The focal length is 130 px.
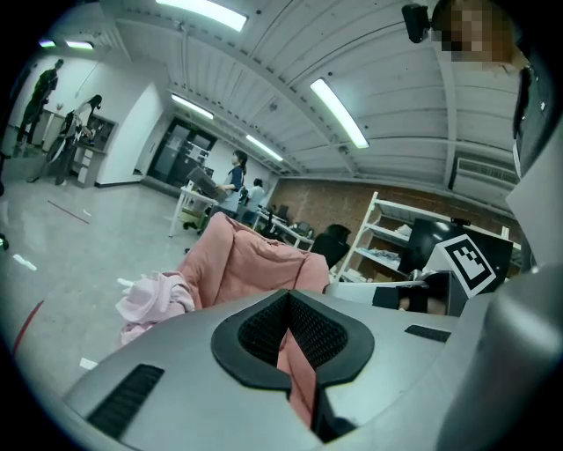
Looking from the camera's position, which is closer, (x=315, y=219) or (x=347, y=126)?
(x=347, y=126)

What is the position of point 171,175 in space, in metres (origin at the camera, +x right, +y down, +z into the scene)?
(-4.052, -1.772, 3.820)

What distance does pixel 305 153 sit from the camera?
3.593 meters

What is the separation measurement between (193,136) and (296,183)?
422.4 centimetres

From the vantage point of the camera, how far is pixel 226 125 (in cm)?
339.8

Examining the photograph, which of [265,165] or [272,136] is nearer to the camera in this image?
[272,136]

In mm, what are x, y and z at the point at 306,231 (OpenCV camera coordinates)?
(534, 154, 3227)

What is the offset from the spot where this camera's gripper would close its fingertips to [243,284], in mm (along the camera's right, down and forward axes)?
(-192, 214, 442)

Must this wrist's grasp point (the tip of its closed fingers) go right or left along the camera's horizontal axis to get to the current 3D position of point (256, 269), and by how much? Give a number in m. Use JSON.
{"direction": "left", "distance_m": 0.136}

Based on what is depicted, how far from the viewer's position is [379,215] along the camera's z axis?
2.307m

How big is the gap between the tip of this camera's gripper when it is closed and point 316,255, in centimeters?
67.9

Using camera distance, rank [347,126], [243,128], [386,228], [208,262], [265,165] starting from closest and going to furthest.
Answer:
[208,262]
[347,126]
[386,228]
[243,128]
[265,165]

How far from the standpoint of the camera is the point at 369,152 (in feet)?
7.549

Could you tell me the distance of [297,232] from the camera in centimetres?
328.6

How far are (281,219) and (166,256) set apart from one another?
3271 millimetres

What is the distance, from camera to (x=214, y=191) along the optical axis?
4.533ft

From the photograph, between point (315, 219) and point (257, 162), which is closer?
point (315, 219)

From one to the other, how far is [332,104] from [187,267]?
2083 mm

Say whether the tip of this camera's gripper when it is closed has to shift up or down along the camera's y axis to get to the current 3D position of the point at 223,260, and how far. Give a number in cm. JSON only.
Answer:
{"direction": "down", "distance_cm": 9.2}

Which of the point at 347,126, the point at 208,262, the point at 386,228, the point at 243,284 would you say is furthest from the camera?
the point at 386,228

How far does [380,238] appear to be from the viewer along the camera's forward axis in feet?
7.119

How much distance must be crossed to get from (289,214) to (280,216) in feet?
1.214

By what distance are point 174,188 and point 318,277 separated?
5.328m

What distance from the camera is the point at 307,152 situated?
349.8 cm

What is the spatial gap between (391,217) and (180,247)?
11.521 feet

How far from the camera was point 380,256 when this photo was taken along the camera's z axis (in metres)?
1.707

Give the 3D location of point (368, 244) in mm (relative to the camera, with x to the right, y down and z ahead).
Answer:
(1604, 376, 2319)
